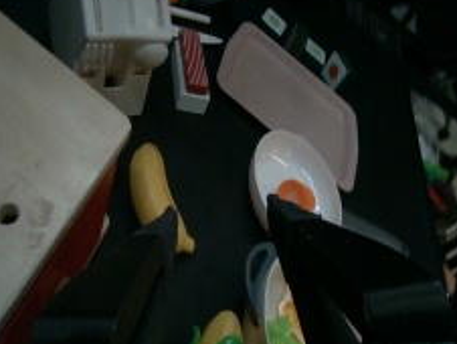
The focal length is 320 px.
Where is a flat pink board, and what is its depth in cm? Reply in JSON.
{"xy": [282, 88], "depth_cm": 43.6}
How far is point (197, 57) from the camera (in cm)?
35.1
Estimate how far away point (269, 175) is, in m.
0.346
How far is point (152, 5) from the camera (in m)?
0.237
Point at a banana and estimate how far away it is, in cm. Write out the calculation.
Pixel: (154, 193)
Edges: (136, 210), (172, 196)
Size in the image = √((172 - 136)² + (210 - 196)²) = 39 px
Actual size ≈ 3.1 cm
Distance from the camera = focal length · actual size / size in the image = 320 · 3.1 / 39 = 25.4 cm
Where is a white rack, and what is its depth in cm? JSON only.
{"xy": [110, 7], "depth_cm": 21.9}
